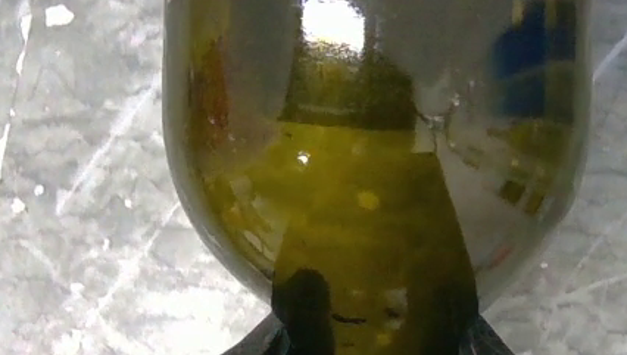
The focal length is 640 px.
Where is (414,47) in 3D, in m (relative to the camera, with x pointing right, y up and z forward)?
(0.013, 0.017, 0.085)

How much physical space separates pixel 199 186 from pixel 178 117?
12mm

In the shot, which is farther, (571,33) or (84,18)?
(84,18)

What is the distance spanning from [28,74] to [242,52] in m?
0.144

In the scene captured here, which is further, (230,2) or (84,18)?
(84,18)

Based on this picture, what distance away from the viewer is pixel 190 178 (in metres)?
0.110

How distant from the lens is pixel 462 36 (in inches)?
3.33

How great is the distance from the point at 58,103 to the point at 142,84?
0.027 m

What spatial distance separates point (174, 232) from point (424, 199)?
130 millimetres

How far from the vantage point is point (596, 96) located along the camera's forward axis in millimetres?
182

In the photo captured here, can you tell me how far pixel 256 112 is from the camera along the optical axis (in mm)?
96

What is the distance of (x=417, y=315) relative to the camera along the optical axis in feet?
0.337

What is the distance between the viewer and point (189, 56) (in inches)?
4.01

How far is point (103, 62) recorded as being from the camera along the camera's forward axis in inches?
8.31

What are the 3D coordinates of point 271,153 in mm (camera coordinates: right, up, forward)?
(-6, 3, 97)

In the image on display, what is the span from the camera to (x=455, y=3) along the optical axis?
8.3 cm

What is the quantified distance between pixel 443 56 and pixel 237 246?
47 mm

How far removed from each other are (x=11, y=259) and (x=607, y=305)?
189 millimetres

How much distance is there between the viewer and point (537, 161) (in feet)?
0.306

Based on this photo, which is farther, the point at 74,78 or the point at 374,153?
the point at 74,78

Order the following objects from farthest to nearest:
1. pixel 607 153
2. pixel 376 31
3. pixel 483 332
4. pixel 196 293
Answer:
pixel 196 293
pixel 607 153
pixel 483 332
pixel 376 31

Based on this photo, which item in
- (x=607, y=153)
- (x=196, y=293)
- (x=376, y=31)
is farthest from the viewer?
(x=196, y=293)

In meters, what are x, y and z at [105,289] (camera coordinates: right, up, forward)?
(-0.065, -0.036, 0.212)
